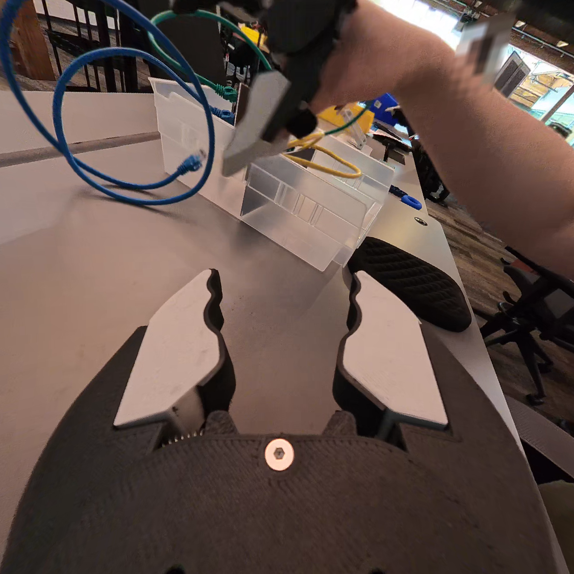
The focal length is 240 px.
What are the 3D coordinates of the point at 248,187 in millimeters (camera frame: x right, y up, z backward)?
(-45, 117, -282)

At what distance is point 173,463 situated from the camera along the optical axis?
0.159 feet

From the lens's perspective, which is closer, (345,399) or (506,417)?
(345,399)

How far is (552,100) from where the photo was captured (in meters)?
4.559

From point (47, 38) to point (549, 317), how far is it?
16.379ft

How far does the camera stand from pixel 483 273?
94.11 inches

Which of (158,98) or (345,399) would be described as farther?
(158,98)

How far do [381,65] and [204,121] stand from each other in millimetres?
177

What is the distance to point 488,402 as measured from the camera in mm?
63

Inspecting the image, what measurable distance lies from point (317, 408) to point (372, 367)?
0.432 ft

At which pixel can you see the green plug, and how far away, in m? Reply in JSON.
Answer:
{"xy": [225, 91], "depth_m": 0.359}

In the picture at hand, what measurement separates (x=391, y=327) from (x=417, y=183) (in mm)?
1170

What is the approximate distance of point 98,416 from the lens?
2.38 inches

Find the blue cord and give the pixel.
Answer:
[133, 192]

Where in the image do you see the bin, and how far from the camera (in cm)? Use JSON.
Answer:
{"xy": [294, 201], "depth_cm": 26.3}

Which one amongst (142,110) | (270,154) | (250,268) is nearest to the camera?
(270,154)

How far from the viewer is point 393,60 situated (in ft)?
0.624

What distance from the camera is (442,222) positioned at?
10.083ft

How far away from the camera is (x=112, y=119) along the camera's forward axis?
397 mm

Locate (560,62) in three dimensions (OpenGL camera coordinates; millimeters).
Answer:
(4917, 4034, -4335)
